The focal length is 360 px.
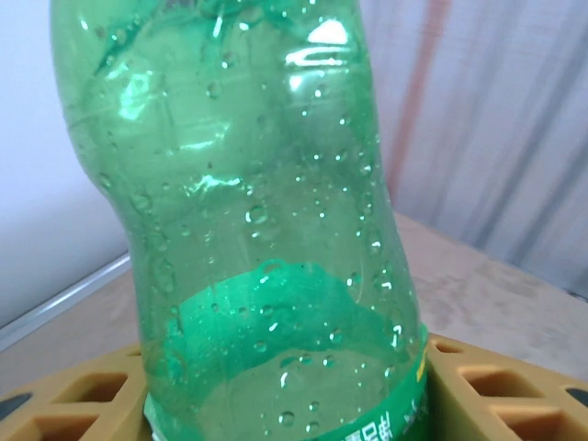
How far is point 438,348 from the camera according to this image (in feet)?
0.26

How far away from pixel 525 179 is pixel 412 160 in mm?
215

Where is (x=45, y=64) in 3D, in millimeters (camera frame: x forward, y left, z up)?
(476, 329, 206)

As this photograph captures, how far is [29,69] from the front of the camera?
18.28 inches

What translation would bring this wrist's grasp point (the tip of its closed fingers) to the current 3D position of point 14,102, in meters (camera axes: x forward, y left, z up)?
(0.374, 0.366, 0.187)

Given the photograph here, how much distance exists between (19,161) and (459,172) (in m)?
0.75

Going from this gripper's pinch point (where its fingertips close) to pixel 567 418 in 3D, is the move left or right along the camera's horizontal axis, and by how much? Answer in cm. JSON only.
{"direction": "right", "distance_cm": 4.1}

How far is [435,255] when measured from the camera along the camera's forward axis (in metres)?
0.68

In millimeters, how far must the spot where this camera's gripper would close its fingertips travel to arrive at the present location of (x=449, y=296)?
587

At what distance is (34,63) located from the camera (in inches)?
18.35

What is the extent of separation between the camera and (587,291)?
0.66 metres

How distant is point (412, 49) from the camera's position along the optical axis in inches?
25.79

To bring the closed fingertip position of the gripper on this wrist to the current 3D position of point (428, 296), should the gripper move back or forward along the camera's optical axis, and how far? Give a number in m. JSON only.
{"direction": "forward", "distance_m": 0.512}

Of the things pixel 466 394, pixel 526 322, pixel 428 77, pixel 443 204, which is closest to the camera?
pixel 466 394

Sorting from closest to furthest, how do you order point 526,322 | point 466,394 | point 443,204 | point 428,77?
point 466,394 → point 526,322 → point 428,77 → point 443,204

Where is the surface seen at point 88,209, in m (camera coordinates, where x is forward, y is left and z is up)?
(0.617, 0.350, 0.016)

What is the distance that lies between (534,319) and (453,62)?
1.486 feet

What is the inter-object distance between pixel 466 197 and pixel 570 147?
196mm

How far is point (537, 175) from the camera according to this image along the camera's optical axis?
625mm

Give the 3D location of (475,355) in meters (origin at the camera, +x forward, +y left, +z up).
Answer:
(0.075, -0.039, -0.029)

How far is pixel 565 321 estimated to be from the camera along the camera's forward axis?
0.58 meters

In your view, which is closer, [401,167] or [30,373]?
[30,373]

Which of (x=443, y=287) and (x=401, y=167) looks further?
(x=401, y=167)

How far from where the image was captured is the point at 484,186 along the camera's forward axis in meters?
0.69

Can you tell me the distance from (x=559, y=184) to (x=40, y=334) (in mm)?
868

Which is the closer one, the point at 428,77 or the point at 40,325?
the point at 40,325

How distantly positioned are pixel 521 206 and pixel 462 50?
305 mm
